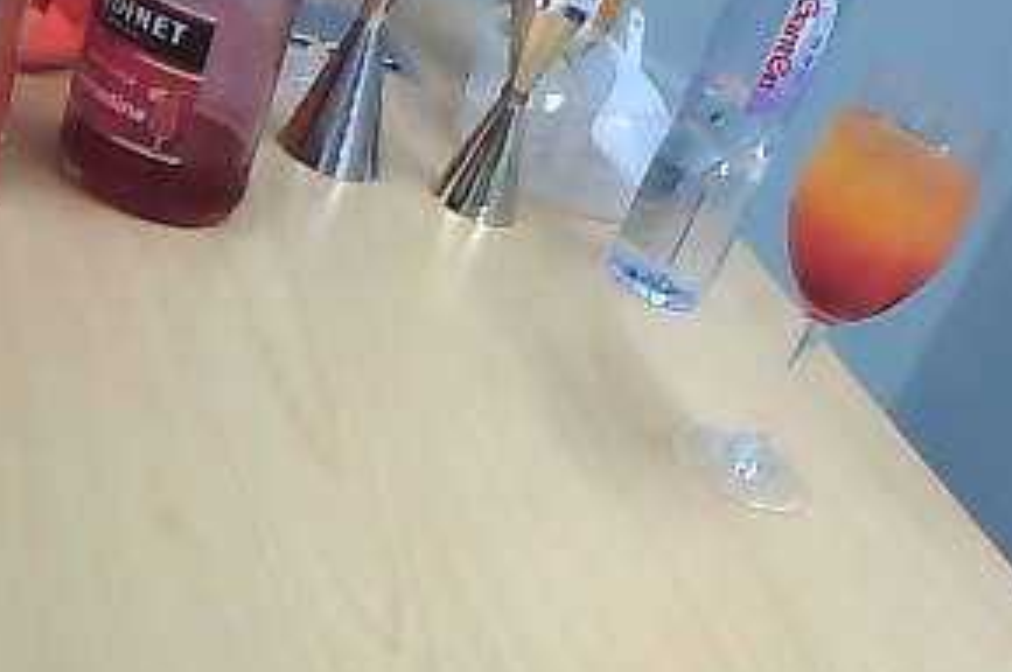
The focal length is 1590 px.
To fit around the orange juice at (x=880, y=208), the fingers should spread 7.3 centimeters.
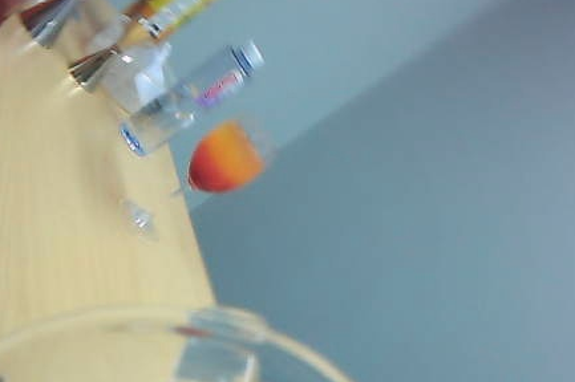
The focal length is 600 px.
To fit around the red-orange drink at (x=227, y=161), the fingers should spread 9.0 centimeters.
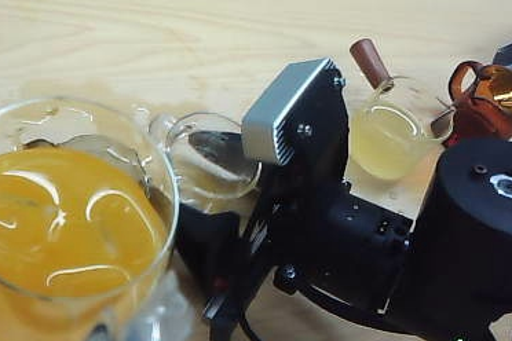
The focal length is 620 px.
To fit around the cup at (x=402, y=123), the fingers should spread 7.9 centimeters.
